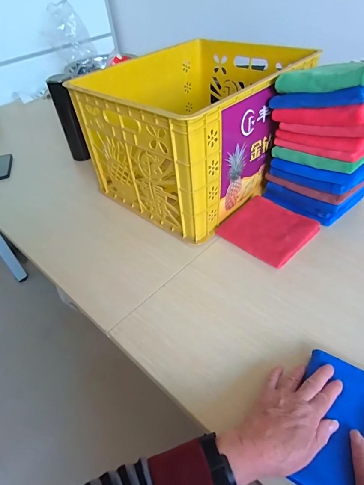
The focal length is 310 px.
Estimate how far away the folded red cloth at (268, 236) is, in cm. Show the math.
Edge pixels: (216, 233), (320, 226)
Actual size ≈ 22.6 cm
Apparent size = √((320 − 216)² + (233 − 226)²) = 104 px
Distance from the camera = focal length × actual size / apparent size = 310 × 22.6 / 104 = 67.4 cm
